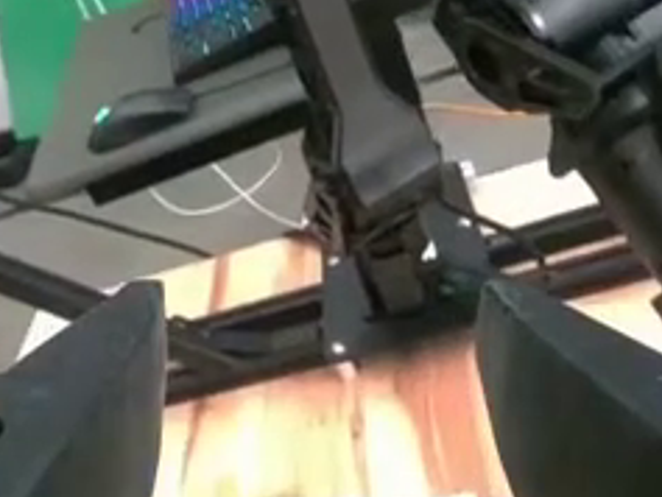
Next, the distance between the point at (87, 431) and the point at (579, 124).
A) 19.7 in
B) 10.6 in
B) 10.6 in
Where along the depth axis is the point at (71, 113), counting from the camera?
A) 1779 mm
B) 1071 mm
B) 1071 mm
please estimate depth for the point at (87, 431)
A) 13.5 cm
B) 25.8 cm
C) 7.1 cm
C) 7.1 cm
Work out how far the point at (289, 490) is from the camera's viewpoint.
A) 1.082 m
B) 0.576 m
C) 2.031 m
B) 0.576 m
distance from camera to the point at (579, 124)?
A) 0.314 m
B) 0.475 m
A) 0.314 m
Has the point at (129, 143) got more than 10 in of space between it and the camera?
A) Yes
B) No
A) Yes
